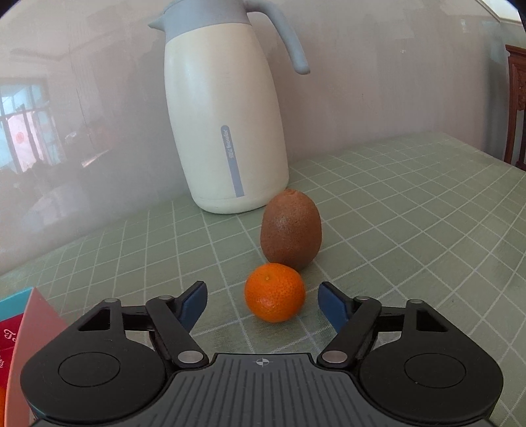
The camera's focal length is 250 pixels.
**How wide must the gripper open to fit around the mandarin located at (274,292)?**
That'd be about 3.8 centimeters.

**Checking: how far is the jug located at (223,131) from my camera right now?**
Roughly 22.4 centimeters from the viewpoint.

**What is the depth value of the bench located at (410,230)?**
Around 20.4 centimeters.

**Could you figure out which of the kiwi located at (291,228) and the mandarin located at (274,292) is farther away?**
It's the kiwi.

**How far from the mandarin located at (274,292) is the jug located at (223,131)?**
Just about 16.2 centimeters.

